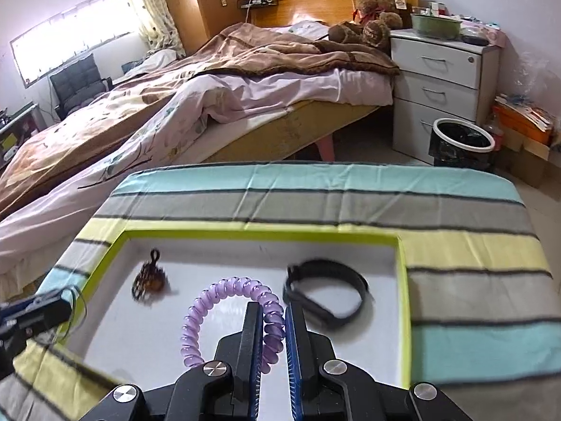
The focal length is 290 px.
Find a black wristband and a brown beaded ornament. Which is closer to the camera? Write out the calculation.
Black wristband: pixel (326, 294), depth: about 22.7 cm
Brown beaded ornament: pixel (150, 281), depth: about 25.4 cm
Comparison: 22.7 < 25.4
Closer: black wristband
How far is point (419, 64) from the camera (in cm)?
87.8
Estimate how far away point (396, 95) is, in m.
1.06
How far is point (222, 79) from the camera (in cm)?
80.2
